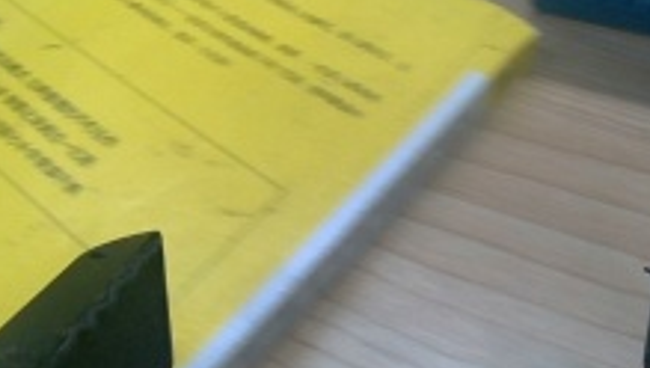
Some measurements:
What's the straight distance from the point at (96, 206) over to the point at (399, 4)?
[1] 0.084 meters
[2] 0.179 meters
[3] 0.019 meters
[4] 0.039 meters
1
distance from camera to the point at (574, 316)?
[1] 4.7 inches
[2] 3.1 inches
1
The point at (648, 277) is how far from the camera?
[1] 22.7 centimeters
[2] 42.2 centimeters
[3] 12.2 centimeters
3
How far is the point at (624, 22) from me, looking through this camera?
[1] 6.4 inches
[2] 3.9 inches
1
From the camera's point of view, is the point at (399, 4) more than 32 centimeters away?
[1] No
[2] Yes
1
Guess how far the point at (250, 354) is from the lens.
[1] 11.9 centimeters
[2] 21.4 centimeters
1
